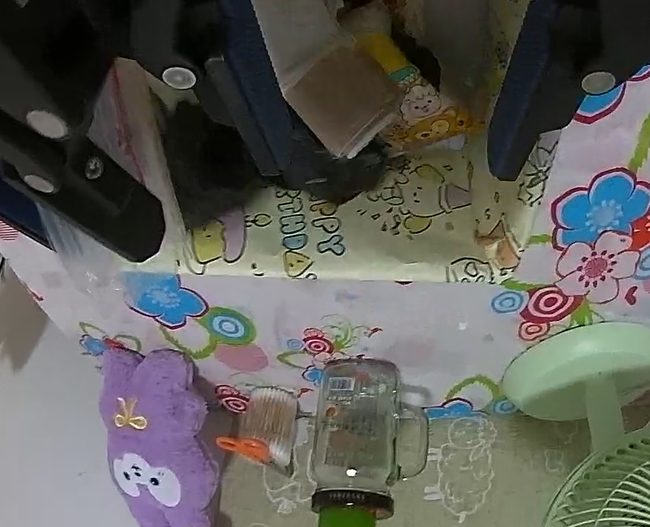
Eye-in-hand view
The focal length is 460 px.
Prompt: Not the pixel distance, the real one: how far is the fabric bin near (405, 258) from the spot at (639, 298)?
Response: 10.2 in

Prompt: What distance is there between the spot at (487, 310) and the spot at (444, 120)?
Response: 8.2 in

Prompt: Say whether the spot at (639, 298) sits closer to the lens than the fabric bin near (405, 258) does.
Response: nope

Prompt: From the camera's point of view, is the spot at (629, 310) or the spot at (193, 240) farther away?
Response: the spot at (629, 310)

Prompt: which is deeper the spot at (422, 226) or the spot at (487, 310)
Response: the spot at (487, 310)

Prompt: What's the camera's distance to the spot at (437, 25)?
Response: 7.4 in

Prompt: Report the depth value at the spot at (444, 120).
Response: 7.1 in

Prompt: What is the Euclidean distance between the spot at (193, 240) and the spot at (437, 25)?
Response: 5.8 in

